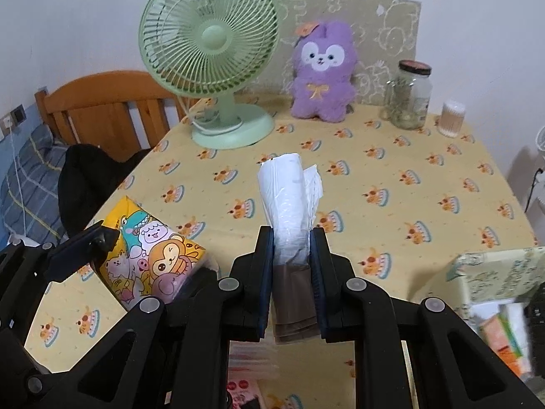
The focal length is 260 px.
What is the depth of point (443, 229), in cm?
29.3
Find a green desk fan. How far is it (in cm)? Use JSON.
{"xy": [208, 34], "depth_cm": 29.7}
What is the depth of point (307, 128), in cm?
51.2
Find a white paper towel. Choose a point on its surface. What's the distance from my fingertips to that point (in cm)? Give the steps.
Where the fingertips would meet: pixel (292, 241), depth ≈ 12.9 cm
White paper towel: pixel (291, 193), depth ≈ 12.2 cm
Forward = object depth − fingertip depth = 12.2 − 12.9 = -0.7 cm
Right of the fingertips ≈ -0.1 cm
Down from the fingertips ≈ -2.6 cm
Straight-line distance = √(forward² + right² + down²) = √((-0.7)² + (-0.1)² + (-2.6)²) = 2.7 cm
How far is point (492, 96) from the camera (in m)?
0.507
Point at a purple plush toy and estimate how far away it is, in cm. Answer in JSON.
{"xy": [324, 57], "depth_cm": 48.0}
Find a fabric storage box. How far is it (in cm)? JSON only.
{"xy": [479, 277], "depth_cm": 15.9}
